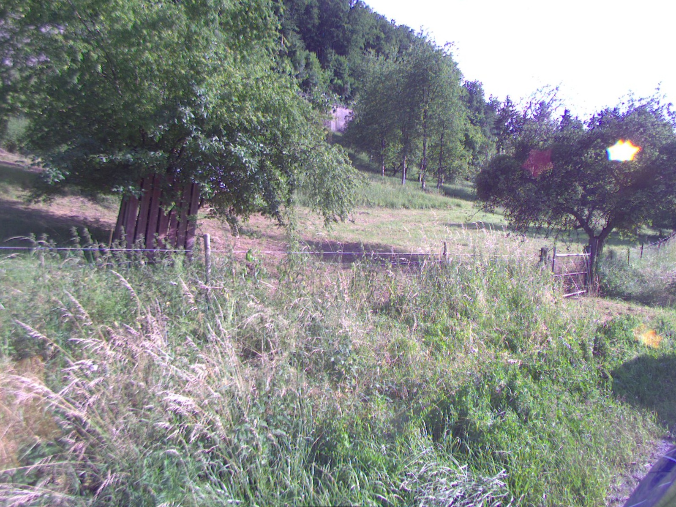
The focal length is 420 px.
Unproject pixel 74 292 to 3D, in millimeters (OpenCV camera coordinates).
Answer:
(-2174, 305, 3472)

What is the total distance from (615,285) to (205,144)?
12.3 metres

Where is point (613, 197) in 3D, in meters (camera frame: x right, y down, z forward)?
(9.90, -1.95, 15.01)

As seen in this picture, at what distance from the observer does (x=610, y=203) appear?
15010 mm

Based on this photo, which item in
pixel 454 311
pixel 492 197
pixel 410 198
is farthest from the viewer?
pixel 410 198

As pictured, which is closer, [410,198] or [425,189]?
[410,198]

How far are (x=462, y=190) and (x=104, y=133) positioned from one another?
51.8m

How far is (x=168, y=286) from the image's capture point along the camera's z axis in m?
3.95

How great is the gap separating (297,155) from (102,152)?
3520 mm

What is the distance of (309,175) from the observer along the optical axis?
26.8ft

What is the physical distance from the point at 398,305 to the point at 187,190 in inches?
203

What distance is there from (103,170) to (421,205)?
32.3 meters

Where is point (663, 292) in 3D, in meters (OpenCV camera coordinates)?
(9.28, 1.07, 11.93)

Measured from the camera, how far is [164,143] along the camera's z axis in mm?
8010

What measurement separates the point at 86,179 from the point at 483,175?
1420 cm

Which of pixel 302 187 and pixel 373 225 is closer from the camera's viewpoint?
pixel 302 187

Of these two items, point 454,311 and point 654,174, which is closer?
point 454,311

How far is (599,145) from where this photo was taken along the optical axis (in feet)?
54.6

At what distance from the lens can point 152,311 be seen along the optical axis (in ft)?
13.2

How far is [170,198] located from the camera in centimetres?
793

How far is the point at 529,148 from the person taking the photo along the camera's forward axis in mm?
16777

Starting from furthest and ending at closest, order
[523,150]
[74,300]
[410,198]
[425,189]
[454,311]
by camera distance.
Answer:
[425,189] > [410,198] > [523,150] > [454,311] > [74,300]

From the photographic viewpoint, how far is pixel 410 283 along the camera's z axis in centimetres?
611
